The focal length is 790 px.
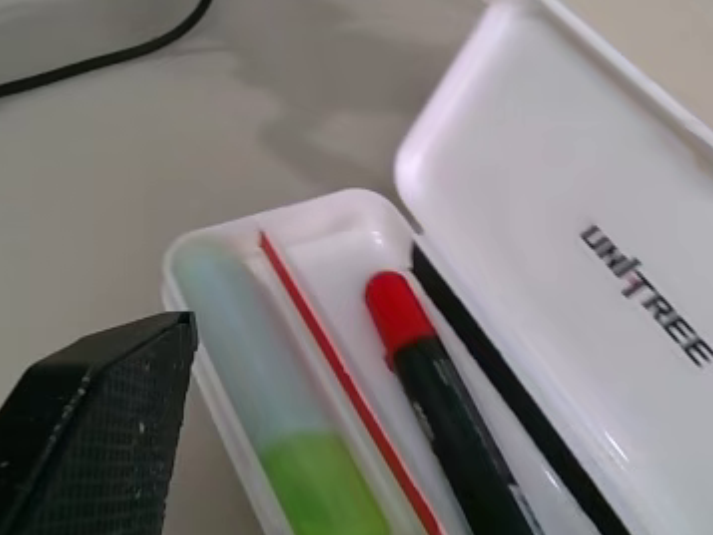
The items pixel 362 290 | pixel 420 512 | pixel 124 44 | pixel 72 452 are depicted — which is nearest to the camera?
pixel 72 452

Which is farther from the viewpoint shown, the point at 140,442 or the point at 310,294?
the point at 310,294

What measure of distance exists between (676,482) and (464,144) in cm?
12.0

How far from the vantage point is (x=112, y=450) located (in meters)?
0.08

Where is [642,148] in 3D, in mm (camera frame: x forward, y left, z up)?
(206, -77, 32)

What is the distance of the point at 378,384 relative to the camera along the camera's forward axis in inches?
9.26

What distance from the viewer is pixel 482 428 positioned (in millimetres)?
217

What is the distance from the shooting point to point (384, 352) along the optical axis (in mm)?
243

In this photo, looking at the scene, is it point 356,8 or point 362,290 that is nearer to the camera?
point 362,290

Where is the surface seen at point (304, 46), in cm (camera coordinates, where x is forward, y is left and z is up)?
(34.9, 2.3, 9.8)

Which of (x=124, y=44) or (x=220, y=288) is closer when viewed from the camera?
(x=220, y=288)

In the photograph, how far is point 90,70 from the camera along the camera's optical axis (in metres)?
0.32

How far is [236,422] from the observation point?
0.691 feet

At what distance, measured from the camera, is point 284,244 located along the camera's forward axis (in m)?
0.27

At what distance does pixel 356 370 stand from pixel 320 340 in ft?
0.05

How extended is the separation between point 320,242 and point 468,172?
56 mm

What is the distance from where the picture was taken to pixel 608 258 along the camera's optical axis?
213 millimetres

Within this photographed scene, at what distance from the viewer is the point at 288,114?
317 millimetres

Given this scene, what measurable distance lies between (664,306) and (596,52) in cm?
7.3

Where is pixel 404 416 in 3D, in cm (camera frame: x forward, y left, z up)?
(22.9, -1.4, -4.4)

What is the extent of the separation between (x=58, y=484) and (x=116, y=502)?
0.037 feet

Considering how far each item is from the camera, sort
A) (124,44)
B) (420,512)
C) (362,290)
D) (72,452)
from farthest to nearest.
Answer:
(124,44)
(362,290)
(420,512)
(72,452)

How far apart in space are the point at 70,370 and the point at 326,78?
27.4 centimetres
